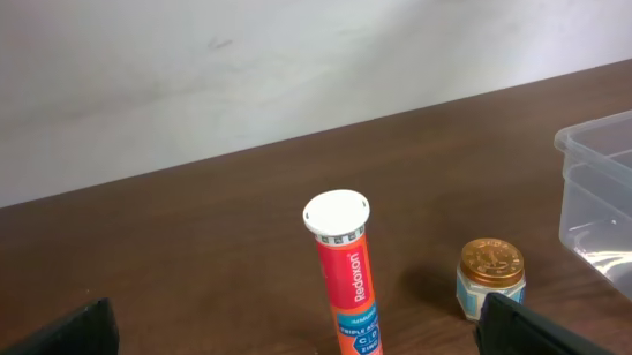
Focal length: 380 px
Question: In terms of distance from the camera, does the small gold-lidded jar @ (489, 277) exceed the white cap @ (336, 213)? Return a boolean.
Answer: True

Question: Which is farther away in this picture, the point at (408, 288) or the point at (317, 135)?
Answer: point at (317, 135)

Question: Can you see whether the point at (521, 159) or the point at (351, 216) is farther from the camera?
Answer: point at (521, 159)

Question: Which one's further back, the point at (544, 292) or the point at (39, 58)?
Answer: point at (39, 58)

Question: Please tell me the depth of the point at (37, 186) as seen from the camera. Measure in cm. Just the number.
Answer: 59.9

